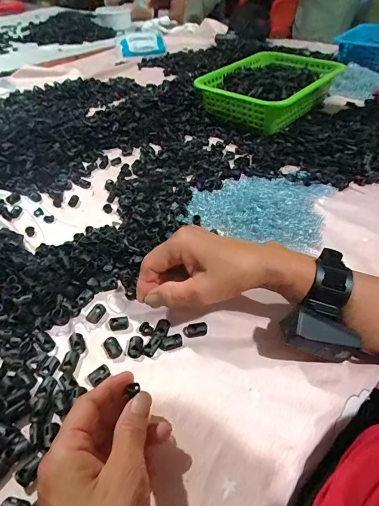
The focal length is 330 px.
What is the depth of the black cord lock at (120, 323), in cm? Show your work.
Edges: (108, 323), (129, 323)
Actual size ≈ 2.2 cm
Size in the image = 129 - 108 = 21 px
Distance from the camera = focal length · actual size / size in the image = 330 · 2.2 / 21 = 34.6 cm
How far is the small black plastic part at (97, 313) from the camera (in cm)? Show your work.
Edges: (103, 305), (89, 322)
Actual size ≈ 2.4 cm
Size in the image = √((103 - 89)² + (322 - 305)²) = 22 px
Distance from the camera = focal length · actual size / size in the image = 330 · 2.4 / 22 = 36.0 cm
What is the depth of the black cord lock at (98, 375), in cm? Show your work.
Edges: (89, 383), (108, 368)
Actual size ≈ 2.3 cm
Size in the image = √((108 - 89)² + (383 - 368)²) = 24 px
Distance from the camera = focal length · actual size / size in the image = 330 · 2.3 / 24 = 31.6 cm
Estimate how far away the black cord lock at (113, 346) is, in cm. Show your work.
Edges: (107, 338), (117, 358)
Actual size ≈ 2.3 cm
Size in the image = √((117 - 107)² + (358 - 338)²) = 22 px
Distance from the camera = focal length · actual size / size in the image = 330 · 2.3 / 22 = 34.5 cm
